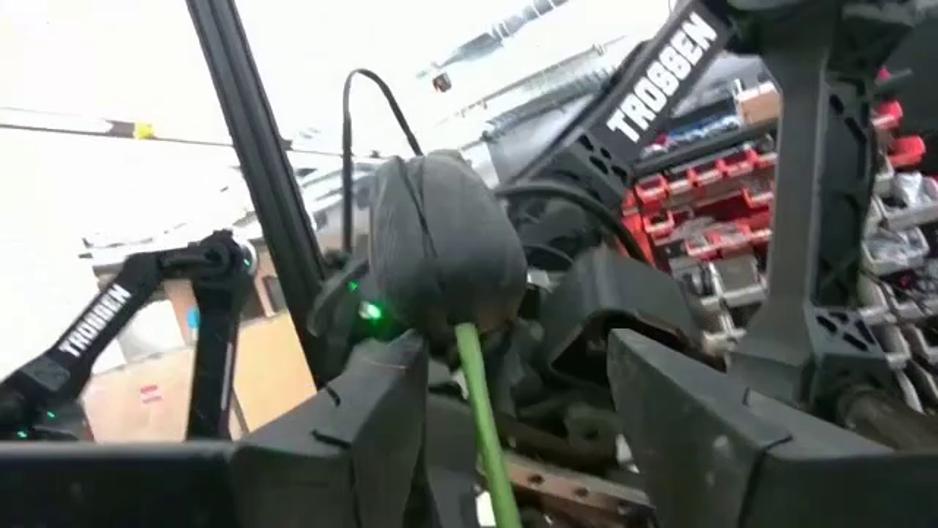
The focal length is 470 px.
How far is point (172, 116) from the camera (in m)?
2.811
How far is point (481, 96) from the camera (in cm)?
449.6
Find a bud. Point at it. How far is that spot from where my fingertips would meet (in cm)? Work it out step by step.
Where the fingertips would meet: at (516, 347), depth ~ 10.9 cm
Bud: at (441, 250), depth ~ 10.6 cm
Forward = object depth - fingertip depth = 10.6 - 10.9 = -0.3 cm
Right of the fingertips ~ -1.7 cm
Down from the fingertips ~ -2.2 cm
Total distance = sqrt(forward**2 + right**2 + down**2) = sqrt((-0.3)**2 + (-1.7)**2 + (-2.2)**2) = 2.8 cm
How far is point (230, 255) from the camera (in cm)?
55.6
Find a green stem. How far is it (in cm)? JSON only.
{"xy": [484, 411], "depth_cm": 10.3}
